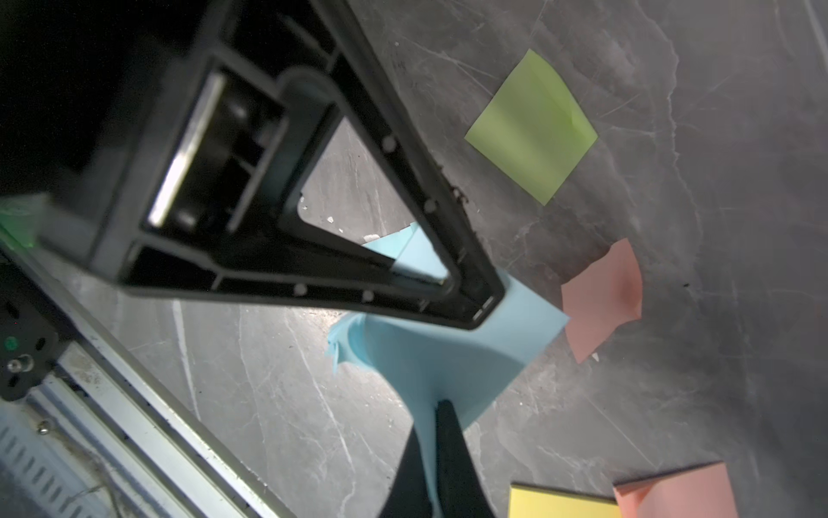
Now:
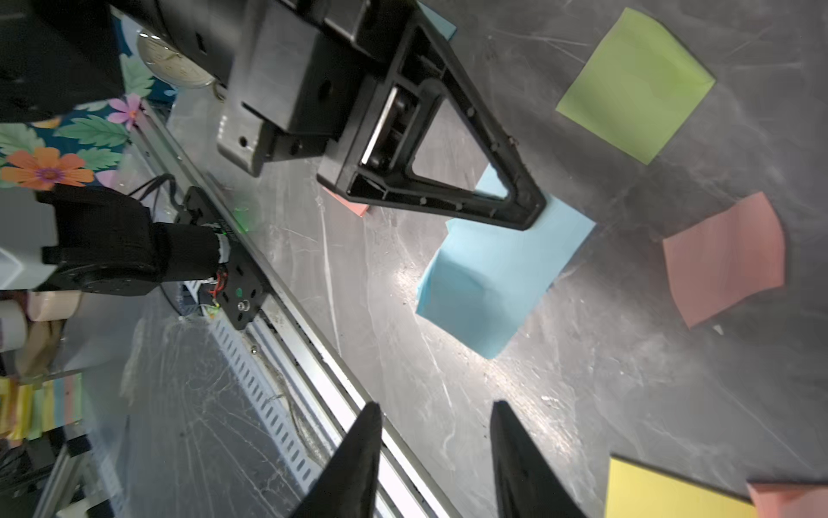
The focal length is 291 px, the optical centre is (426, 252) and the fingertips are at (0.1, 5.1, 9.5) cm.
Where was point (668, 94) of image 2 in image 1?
[561, 141]
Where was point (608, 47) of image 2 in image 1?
[514, 84]
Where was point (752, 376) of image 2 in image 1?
[618, 395]
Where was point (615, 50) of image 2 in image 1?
[519, 88]
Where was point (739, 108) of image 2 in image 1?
[613, 163]
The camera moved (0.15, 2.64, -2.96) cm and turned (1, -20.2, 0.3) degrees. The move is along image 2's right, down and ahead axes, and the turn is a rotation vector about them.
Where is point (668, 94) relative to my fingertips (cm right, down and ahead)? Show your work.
Match in image 1: (561, 141)
Lens distortion: small
With the camera's turn undone = (561, 141) rotated by (-1, 20.2, -0.3) degrees = (715, 115)
Disparity in x = 715 - 668 = 47 px
Pixels from centre = 715 - 426 = 289 px
Depth = (focal length * move right - pixels from centre * move ahead) / disparity = (291 * 0.15 - 289 * (-2.96)) / 47 = (43.65 - (-855.44)) / 47 = 899.09 / 47 = 19.1 cm
Right of the camera: about 15.9 cm
Down from the camera: about -9.7 cm
From the fingertips = (right, down, depth) - fingertips = (15.9, -9.7, 19.1) - (0.1, 5.1, 9.5) = (15.8, -14.8, 9.6) cm
Would the fingertips close on that exact spot? no
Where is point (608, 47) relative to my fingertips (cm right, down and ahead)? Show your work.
Match in image 1: (514, 84)
Lens distortion: small
With the camera's turn undone = (514, 84) rotated by (-1, 20.2, -0.3) degrees = (642, 58)
Disparity in x = 642 - 608 = 34 px
Pixels from centre = 642 - 426 = 216 px
Depth = (focal length * move right - pixels from centre * move ahead) / disparity = (291 * 0.15 - 216 * (-2.96)) / 34 = (43.65 - (-639.36)) / 34 = 683.01 / 34 = 20.1 cm
Right of the camera: about 12.6 cm
Down from the camera: about -13.3 cm
From the fingertips = (right, down, depth) - fingertips = (12.6, -13.3, 20.1) - (0.1, 5.1, 9.5) = (12.5, -18.4, 10.6) cm
Would the fingertips close on that exact spot? no
